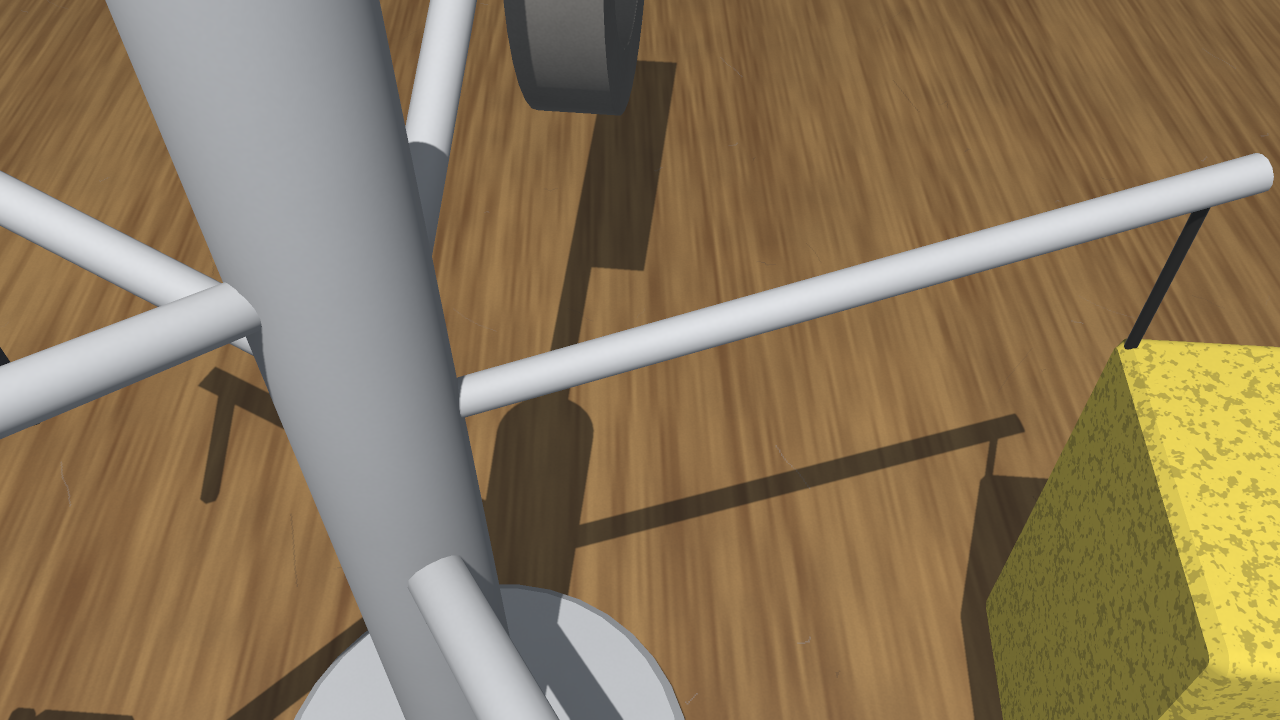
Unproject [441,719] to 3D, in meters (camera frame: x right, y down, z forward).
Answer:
(-0.043, 0.077, 0.223)

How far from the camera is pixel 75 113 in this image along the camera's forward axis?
0.50m

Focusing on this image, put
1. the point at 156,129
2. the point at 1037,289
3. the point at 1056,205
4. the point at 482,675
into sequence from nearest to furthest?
the point at 482,675
the point at 1037,289
the point at 1056,205
the point at 156,129

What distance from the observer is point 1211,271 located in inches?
16.80

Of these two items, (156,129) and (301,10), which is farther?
(156,129)

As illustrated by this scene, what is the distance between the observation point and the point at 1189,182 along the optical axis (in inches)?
6.64

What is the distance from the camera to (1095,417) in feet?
0.69

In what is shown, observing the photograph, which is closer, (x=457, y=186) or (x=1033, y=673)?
(x=1033, y=673)

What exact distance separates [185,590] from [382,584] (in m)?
0.18

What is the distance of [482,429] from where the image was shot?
1.222ft

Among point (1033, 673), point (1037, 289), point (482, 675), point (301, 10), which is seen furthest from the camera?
point (1037, 289)

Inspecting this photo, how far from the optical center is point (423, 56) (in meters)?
0.19

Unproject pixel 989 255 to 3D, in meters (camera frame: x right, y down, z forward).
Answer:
(0.057, -0.017, 0.168)

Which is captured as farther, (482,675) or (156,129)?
(156,129)

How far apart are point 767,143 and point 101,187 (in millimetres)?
303

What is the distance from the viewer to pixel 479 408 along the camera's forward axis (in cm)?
16.7

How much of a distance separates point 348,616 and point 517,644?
59mm

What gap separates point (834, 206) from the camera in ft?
1.49

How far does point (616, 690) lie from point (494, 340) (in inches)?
6.18

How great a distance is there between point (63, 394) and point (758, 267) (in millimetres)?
335

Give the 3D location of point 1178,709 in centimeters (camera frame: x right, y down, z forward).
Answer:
(8.9, 5.8, 17.0)

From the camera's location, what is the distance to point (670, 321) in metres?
0.17

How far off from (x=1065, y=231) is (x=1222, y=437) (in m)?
0.05
